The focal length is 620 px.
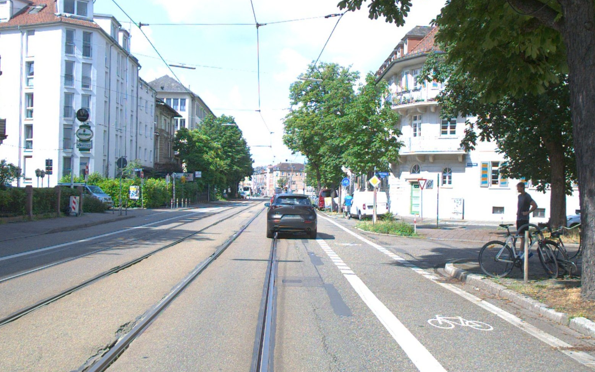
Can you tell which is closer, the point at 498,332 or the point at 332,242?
the point at 498,332

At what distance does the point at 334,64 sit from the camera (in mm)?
54892

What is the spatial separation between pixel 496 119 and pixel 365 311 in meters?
18.7

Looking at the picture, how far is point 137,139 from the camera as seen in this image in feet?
240

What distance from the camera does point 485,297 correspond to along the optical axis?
10121 mm

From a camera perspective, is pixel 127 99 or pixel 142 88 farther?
pixel 142 88

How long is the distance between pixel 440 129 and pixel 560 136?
18.7 meters

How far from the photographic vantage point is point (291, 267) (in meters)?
13.2

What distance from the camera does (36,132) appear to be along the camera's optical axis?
2173 inches

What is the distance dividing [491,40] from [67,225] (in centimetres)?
1956

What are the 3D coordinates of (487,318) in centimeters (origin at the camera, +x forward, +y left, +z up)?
(821, -253, -168)

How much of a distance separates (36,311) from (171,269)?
4.62 m

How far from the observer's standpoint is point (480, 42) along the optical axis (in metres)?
13.6

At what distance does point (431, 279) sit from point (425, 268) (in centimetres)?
198

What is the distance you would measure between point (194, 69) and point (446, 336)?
34.4m

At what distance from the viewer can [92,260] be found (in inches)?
543

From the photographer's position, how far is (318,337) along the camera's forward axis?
22.3 ft

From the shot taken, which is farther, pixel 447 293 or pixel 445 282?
pixel 445 282

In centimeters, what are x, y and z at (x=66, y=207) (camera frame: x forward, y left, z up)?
(3245, 1218, -109)

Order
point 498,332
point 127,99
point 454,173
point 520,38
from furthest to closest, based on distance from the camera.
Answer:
point 127,99, point 454,173, point 520,38, point 498,332

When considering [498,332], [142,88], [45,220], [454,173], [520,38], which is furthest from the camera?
[142,88]

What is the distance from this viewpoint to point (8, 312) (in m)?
7.65

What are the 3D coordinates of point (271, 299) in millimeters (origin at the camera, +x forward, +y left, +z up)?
(9310, 392, -1632)
